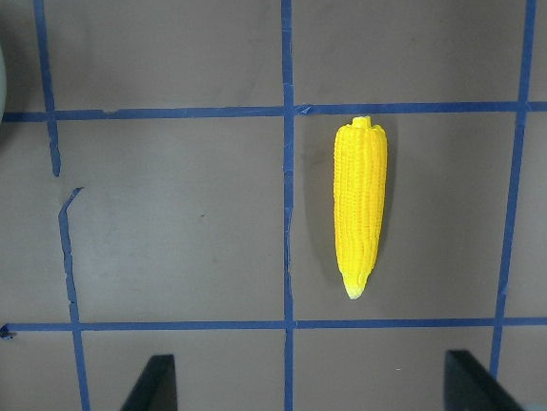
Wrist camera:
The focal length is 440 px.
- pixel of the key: Not in view.
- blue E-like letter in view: No.
- estimated depth of point (x=336, y=343): 19.9 in.
- distance camera to the corn: 16.6 in.
